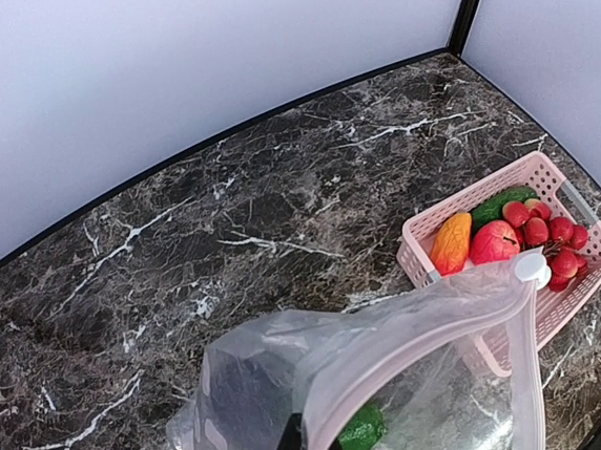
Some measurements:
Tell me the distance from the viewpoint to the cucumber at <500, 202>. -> Somewhere near 467 mm.
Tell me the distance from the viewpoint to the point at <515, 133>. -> Somewhere near 594 mm.
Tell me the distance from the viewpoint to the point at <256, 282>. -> Somewhere near 454 mm.
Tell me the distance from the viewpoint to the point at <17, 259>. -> Somewhere near 470 mm.
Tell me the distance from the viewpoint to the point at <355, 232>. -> Somewhere near 490 mm.
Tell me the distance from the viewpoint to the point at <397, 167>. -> Somewhere near 547 mm.
